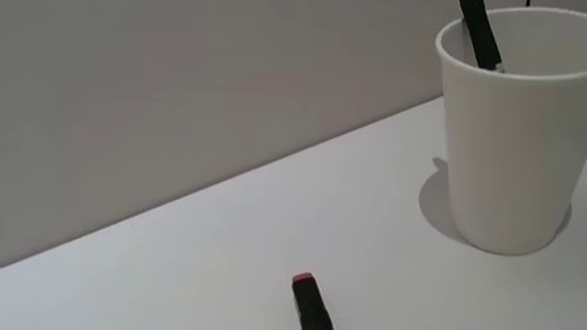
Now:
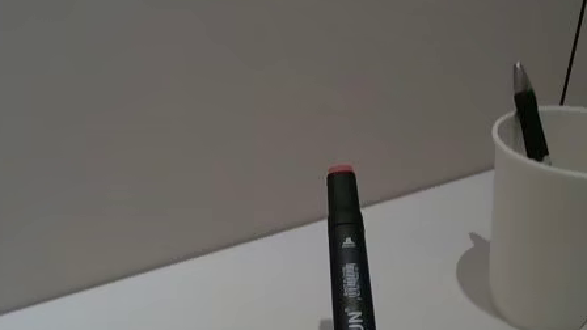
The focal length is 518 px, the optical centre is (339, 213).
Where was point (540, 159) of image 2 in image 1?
[492, 67]
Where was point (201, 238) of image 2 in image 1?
[148, 192]
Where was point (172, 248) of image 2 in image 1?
[118, 205]
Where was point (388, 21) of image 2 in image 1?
out of view
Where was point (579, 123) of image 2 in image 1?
[534, 25]
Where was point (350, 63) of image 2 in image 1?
out of view
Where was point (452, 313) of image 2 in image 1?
[415, 243]
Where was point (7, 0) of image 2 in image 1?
out of view
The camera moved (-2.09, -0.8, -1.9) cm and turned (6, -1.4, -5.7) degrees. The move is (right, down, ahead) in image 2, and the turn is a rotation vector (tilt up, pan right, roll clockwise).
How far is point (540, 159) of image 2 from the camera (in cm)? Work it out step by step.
In image 1: (492, 67)
Lens distortion: small
Corrected for the turn = (492, 67) rotated by (-6, 1.4, 5.7) degrees = (513, 139)
Shift in x = 513 - 540 = -27 px
Pixels from centre = 513 - 339 = 174 px
Depth = (focal length × move right - pixels from centre × move ahead) / shift = (518 × (-2.09) - 174 × (-1.9)) / (-27) = (-1082.62 - (-330.6)) / (-27) = -752.02 / (-27) = 27.9 cm
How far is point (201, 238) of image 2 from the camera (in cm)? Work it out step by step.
In image 1: (148, 192)
Lens distortion: small
Corrected for the turn = (148, 192) rotated by (-6, 1.4, 5.7) degrees = (163, 228)
Shift in x = 163 - 201 = -38 px
Pixels from centre = 163 - 339 = -176 px
Depth = (focal length × move right - pixels from centre × move ahead) / shift = (518 × (-2.09) - (-176) × (-1.9)) / (-38) = (-1082.62 - 334.4) / (-38) = -1417.02 / (-38) = 37.3 cm
